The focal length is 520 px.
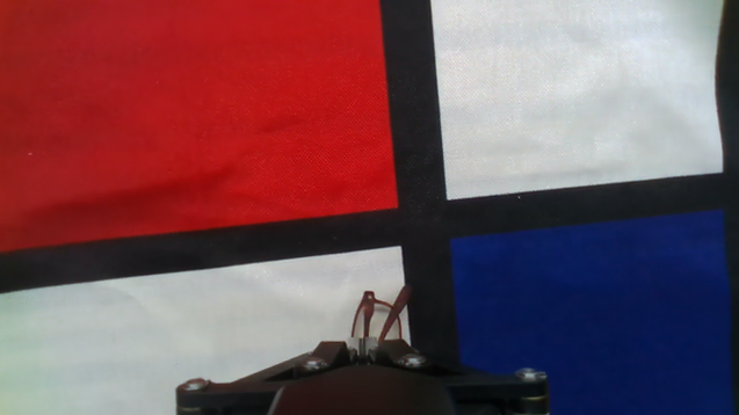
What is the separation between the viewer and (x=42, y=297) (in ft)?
0.866

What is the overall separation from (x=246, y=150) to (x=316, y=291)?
0.082 metres

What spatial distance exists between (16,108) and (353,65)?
0.548 feet

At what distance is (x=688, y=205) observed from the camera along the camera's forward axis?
0.969 ft

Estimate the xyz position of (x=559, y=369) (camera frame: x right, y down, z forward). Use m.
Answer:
(0.106, 0.090, 0.293)

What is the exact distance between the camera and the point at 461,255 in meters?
0.284

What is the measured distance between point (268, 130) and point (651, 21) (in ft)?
0.711

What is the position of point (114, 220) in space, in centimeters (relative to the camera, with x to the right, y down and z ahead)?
(-12.8, 0.7, 26.6)

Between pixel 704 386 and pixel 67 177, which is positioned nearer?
pixel 67 177

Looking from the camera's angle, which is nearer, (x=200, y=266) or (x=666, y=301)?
(x=200, y=266)

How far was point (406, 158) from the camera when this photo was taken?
279mm

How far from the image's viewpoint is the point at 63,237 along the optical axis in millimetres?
263

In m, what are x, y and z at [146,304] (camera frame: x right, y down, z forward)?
(-0.113, 0.049, 0.269)

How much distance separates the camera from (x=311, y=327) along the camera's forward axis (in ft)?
0.913

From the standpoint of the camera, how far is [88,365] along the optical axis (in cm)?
26.8

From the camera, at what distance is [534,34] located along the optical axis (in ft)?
0.924

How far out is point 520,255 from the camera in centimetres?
28.8

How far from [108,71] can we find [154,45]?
0.085 ft

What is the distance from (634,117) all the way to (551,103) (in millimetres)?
48

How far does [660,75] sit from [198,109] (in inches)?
9.83
